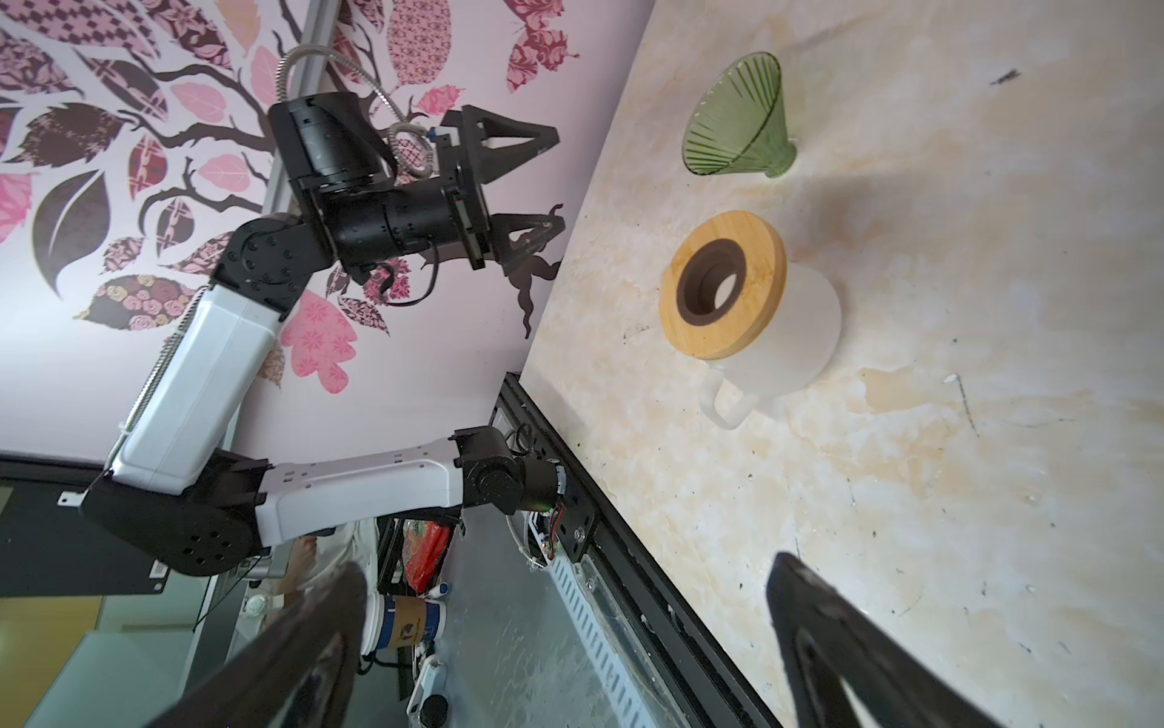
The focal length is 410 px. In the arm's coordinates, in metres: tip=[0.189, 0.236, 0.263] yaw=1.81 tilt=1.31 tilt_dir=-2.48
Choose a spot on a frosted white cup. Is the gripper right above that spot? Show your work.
Frosted white cup: pixel (810, 344)
Going straight down, the gripper lands at: (969, 613)
Error right in the picture ≈ -0.011 m
Error up in the picture ≈ 0.154 m
Picture right, in the arm's axes = (cos(yaw), sin(yaw)) = (cos(1.81), sin(1.81)) = (-0.237, 0.972)
Picture up, in the arm's axes = (-sin(yaw), cos(yaw)) = (-0.972, -0.237)
Move = error right · picture right + error up · picture up = -0.011 · (-0.237, 0.972) + 0.154 · (-0.972, -0.237) = (-0.147, -0.047) m
Target = tip + move = (0.189, 0.236) + (-0.147, -0.047) = (0.042, 0.189) m
Length of the move = √((-0.147)² + (-0.047)²) = 0.154 m
Lined up (within 0.02 m)? 0.154 ≥ 0.02, so no
